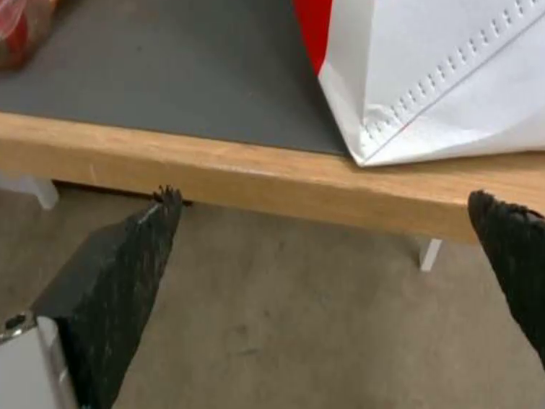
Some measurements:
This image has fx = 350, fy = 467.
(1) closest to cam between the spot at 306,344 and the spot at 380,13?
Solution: spot at 380,13
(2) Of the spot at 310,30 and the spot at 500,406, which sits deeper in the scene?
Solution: spot at 500,406
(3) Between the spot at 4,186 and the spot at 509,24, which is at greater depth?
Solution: spot at 4,186
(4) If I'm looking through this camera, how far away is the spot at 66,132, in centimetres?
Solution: 22.5
